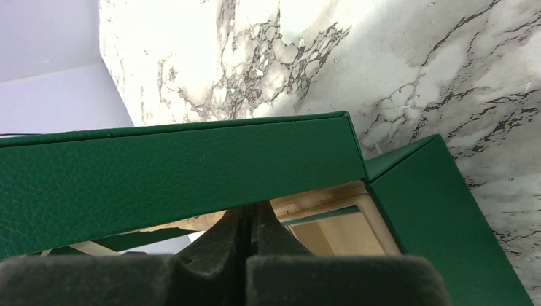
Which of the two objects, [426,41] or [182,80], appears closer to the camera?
[426,41]

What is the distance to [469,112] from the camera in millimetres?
142

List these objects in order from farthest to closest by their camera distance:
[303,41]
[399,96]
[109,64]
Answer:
[109,64] > [303,41] > [399,96]

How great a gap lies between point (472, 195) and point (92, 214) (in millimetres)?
159

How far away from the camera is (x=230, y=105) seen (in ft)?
1.01

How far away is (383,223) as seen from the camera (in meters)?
0.12

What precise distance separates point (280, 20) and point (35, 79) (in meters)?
0.66

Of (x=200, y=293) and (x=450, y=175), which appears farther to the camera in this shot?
(x=450, y=175)

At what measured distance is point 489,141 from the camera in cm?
14.0

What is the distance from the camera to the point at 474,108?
14.0cm

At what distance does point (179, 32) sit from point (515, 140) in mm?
307

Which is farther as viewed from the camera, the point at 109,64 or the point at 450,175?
the point at 109,64

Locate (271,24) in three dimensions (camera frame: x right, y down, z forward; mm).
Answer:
(1, -89, 220)

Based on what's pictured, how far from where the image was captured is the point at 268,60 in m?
0.24

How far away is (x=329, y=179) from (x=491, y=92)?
8.2cm

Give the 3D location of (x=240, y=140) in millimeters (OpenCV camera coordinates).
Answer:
(-10, -4, 101)

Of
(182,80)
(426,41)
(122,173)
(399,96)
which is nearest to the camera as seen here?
(122,173)

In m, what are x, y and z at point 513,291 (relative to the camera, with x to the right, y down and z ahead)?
(0.113, 0.064, 0.146)

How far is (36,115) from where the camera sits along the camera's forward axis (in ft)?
2.06

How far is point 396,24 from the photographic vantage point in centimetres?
15.3

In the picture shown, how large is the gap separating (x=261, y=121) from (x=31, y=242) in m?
0.07

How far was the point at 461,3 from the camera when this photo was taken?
0.13 meters

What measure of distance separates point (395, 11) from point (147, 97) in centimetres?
43.8
